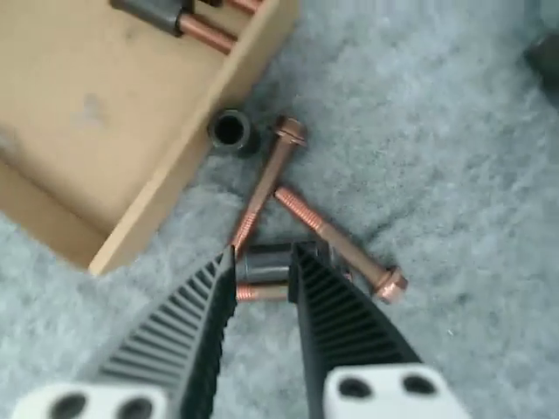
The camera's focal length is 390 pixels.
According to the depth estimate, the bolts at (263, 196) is 0.196 m from the camera.
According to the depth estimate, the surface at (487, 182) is 0.190 m from the camera.
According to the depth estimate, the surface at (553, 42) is 0.173 m from the camera.
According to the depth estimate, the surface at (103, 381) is 0.079 m from the camera.
